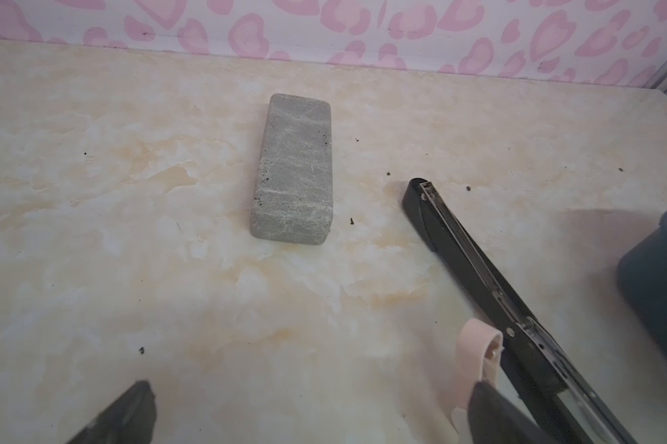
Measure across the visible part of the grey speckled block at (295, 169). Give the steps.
Physical size ≈ 6.5 cm
Edge pixels: (257, 164), (332, 175)
Size in the image = √((332 − 257)² + (175 − 164)²) = 76 px
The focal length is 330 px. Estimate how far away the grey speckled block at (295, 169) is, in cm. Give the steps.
Distance = focal length × physical size ÷ size in the image = 330 × 6.5 ÷ 76 = 28.2 cm
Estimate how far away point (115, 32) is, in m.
0.442
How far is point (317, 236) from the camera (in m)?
0.271
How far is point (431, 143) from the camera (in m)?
0.400
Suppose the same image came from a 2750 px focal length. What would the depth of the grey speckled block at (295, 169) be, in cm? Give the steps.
Distance = focal length × physical size ÷ size in the image = 2750 × 6.5 ÷ 76 = 235.2 cm
